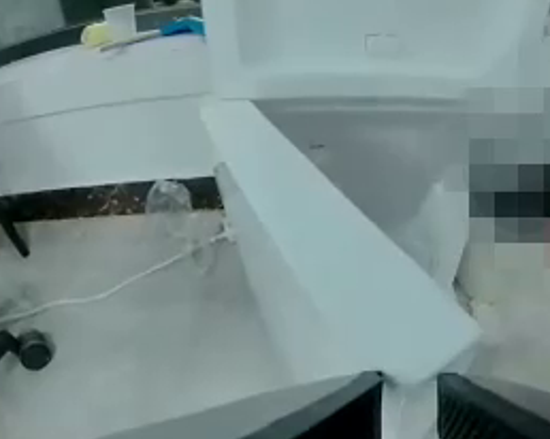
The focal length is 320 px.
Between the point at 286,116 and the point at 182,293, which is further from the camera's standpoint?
the point at 182,293

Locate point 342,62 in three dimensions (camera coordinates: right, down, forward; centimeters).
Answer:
(5.2, -14.2, 27.1)

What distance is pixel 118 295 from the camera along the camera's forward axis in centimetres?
67.0

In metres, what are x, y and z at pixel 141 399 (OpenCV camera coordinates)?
(-0.232, 0.282, 0.513)

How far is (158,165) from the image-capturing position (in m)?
0.770

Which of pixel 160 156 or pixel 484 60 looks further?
pixel 160 156

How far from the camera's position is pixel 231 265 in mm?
666

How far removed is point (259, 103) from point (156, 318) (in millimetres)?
476

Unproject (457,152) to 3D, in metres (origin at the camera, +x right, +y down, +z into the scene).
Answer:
(0.228, -0.090, 0.360)

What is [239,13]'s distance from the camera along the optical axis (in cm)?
24.2

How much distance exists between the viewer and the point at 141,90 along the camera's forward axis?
664mm

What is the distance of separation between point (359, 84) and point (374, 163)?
166 millimetres

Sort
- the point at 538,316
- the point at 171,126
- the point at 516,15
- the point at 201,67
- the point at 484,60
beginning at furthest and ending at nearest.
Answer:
the point at 171,126 → the point at 201,67 → the point at 538,316 → the point at 484,60 → the point at 516,15

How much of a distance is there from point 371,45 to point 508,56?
13.2 centimetres

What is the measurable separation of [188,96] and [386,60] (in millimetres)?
491

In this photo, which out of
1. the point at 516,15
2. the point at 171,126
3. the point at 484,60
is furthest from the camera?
the point at 171,126

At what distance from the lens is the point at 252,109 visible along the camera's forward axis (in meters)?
0.264

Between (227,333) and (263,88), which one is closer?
(263,88)

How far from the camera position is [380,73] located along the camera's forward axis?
0.252 m

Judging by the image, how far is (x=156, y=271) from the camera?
695 millimetres

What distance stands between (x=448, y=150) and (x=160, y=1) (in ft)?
4.434

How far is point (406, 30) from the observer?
0.809ft
